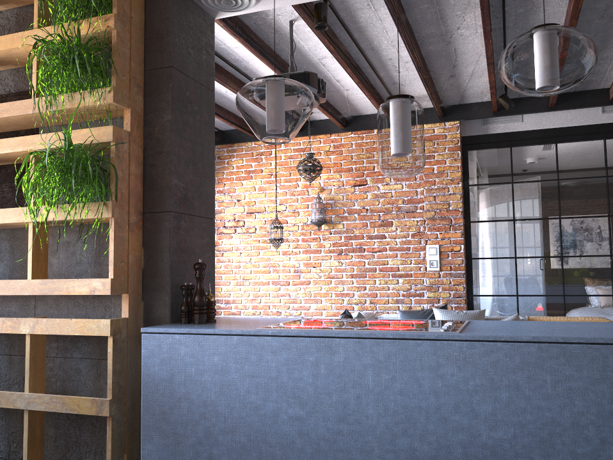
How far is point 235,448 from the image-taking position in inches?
84.5

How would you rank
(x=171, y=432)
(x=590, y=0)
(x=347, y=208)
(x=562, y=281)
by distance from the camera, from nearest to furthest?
(x=171, y=432) < (x=590, y=0) < (x=562, y=281) < (x=347, y=208)

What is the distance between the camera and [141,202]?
2594 millimetres

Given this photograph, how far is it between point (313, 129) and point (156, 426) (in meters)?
4.39

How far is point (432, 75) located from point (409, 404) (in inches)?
140

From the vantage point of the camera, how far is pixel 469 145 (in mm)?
5839

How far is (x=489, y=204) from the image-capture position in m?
5.74

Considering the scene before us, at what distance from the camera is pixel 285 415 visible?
2.09m

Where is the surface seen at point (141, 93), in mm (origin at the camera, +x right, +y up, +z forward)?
(-764, 635, 2633)

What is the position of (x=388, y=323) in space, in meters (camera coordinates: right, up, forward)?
(0.34, -0.38, 2.33)

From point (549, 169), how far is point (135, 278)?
4458mm

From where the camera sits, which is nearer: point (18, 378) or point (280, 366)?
point (280, 366)

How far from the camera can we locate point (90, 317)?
2.67 m

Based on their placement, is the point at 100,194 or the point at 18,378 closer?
the point at 100,194

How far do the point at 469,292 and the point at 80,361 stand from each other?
4096mm

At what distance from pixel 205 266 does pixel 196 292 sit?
118 mm

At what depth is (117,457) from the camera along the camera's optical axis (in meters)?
2.38

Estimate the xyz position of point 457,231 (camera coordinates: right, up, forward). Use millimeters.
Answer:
(1499, -19, 5640)

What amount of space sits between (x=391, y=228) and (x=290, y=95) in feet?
11.7

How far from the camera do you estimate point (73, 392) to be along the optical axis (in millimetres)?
2669

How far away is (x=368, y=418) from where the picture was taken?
198 centimetres

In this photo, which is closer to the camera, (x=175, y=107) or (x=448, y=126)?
(x=175, y=107)

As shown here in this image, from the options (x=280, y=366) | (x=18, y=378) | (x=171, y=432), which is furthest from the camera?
(x=18, y=378)
